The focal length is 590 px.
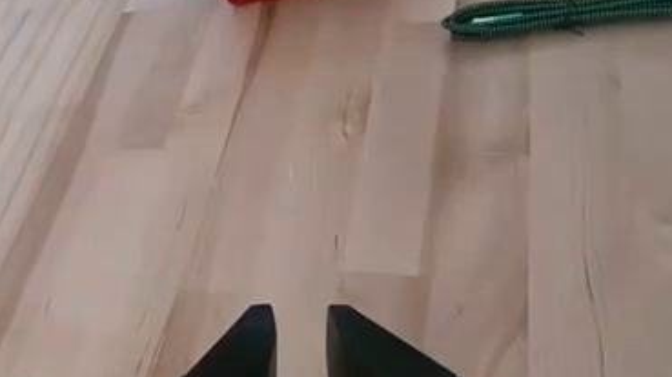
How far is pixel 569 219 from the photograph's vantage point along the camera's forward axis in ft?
1.03

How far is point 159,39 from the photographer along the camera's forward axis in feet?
1.56

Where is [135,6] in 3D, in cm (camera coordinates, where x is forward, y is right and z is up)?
(50.9, -17.6, 16.0)

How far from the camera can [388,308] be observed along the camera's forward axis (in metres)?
0.30

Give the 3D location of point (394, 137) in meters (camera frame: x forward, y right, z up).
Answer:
(0.368, 0.033, 0.030)

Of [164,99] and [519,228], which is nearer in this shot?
[519,228]

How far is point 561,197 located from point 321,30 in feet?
0.68

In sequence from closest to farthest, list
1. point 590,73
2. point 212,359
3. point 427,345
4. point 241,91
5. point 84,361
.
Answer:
1. point 212,359
2. point 427,345
3. point 84,361
4. point 590,73
5. point 241,91

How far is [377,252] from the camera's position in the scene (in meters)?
0.32

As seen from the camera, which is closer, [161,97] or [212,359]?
[212,359]

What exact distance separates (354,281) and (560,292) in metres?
0.10

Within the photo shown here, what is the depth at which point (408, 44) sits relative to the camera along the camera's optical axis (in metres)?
0.41

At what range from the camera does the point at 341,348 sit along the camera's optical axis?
0.306 feet

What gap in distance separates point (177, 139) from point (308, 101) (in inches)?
3.71

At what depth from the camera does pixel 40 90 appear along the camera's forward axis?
471mm

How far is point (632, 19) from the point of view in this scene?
384 mm

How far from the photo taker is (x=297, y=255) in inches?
13.05

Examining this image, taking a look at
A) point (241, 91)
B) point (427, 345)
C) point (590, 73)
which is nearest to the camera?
point (427, 345)

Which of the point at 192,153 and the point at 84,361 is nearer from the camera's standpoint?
the point at 84,361

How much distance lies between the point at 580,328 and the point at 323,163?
0.17 m

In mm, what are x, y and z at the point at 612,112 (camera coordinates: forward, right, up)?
(348, 148, 41)

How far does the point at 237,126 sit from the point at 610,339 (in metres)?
0.25

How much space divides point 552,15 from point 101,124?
0.31m
